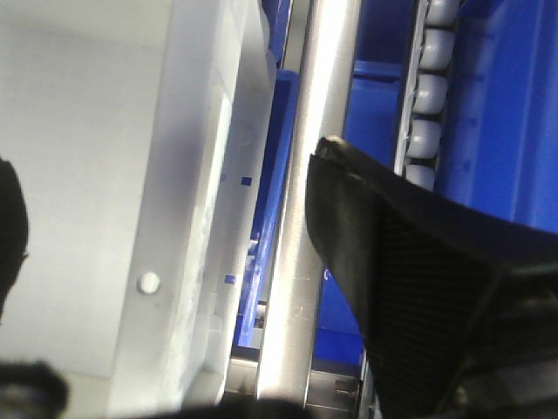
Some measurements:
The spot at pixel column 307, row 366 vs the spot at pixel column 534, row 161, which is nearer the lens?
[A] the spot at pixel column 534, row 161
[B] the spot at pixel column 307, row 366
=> A
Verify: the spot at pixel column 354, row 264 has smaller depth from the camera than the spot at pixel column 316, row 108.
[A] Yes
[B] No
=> A
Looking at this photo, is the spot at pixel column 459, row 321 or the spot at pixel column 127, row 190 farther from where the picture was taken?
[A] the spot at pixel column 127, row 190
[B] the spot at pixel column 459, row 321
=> A
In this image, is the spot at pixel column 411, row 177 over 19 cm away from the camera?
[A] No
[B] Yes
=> B
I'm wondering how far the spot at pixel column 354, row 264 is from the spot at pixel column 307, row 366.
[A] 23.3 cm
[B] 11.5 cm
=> A
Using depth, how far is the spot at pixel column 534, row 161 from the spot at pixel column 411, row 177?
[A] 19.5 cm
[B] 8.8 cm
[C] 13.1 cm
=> C
